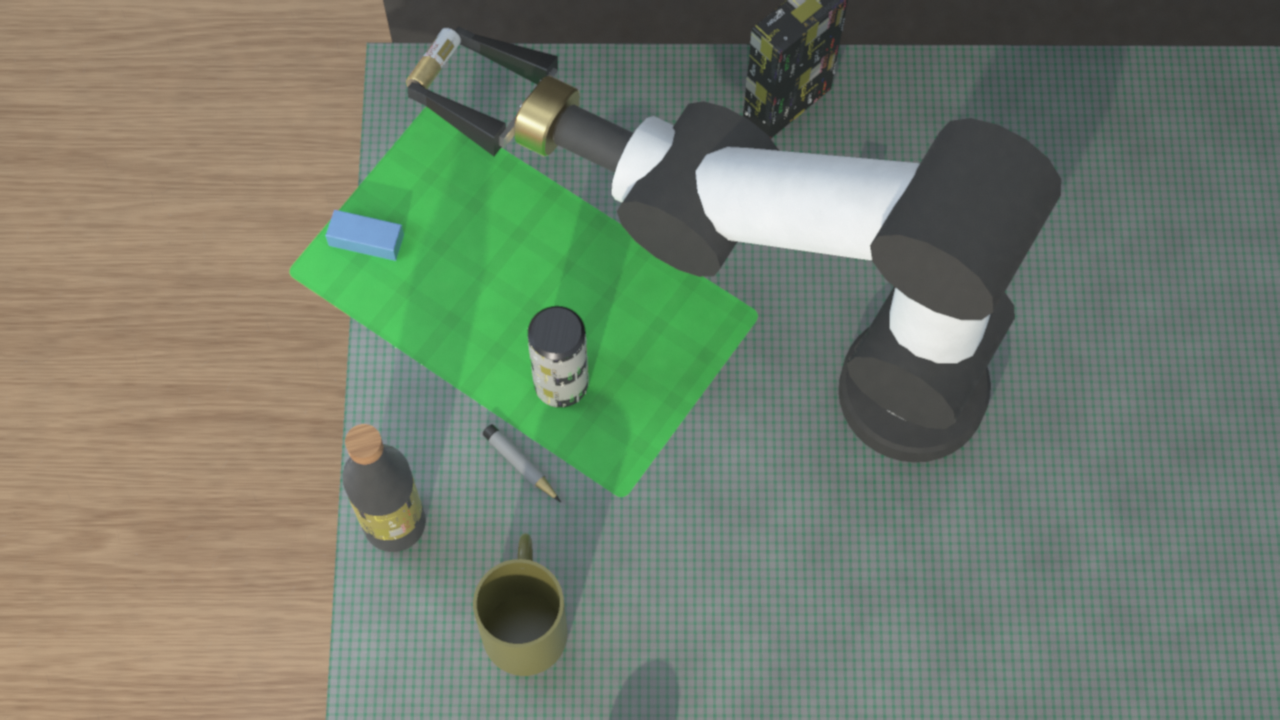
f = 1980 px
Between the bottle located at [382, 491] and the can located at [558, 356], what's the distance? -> 0.20 m
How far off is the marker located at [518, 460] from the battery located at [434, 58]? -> 0.39 m
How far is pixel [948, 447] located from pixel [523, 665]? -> 0.45 m
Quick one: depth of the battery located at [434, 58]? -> 1.86 m
